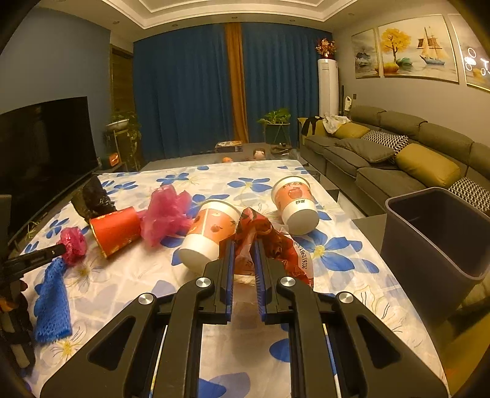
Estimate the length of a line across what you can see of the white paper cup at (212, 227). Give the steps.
Actual span ≈ 9.6 cm
Opposite edges: (190, 269), (227, 202)
Span in the image = √((227 - 190)² + (269 - 202)²) = 77 px
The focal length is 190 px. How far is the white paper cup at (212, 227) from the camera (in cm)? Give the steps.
Depth = focal length · actual span / span in the image = 190 · 9.6 / 77 = 23.7 cm
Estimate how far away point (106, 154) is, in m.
1.896
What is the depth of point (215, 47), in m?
2.413
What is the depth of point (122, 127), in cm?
182.6
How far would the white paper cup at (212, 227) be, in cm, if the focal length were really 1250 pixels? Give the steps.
Depth = focal length · actual span / span in the image = 1250 · 9.6 / 77 = 155.8 cm
